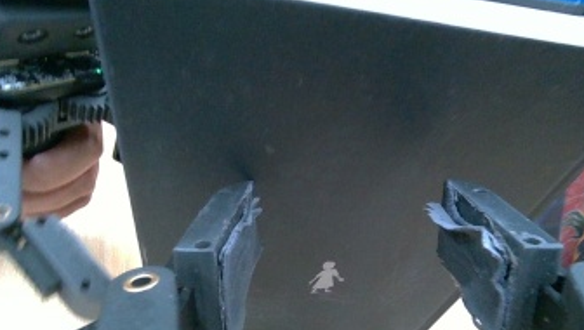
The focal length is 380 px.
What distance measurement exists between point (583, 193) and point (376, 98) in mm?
190

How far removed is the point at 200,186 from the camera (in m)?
0.096

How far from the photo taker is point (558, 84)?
0.333ft

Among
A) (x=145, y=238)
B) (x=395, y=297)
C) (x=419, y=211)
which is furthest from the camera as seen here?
(x=395, y=297)

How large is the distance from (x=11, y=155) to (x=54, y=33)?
4.6 cm

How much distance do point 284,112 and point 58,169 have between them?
0.419 ft

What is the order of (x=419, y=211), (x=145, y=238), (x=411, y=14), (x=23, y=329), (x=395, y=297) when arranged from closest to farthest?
(x=411, y=14)
(x=145, y=238)
(x=419, y=211)
(x=395, y=297)
(x=23, y=329)

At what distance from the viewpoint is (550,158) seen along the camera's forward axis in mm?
122

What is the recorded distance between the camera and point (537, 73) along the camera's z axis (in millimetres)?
98

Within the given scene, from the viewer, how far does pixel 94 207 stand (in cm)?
29.9

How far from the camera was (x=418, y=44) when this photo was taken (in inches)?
3.54

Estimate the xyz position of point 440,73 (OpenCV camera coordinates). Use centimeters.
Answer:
(3.8, -2.4, 9.6)

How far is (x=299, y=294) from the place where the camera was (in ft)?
0.530

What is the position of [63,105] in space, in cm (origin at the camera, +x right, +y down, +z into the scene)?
(-9.5, -2.5, 16.5)

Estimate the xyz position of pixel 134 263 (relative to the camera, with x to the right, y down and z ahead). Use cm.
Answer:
(-10.7, 6.7, 26.3)

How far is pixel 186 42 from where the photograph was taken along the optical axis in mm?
84

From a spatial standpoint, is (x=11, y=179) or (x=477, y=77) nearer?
(x=477, y=77)

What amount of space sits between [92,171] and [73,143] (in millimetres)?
24

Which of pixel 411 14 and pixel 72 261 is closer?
pixel 411 14

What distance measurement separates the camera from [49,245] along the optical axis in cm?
13.2

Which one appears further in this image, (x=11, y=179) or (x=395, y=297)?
(x=395, y=297)

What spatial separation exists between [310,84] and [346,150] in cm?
2.5
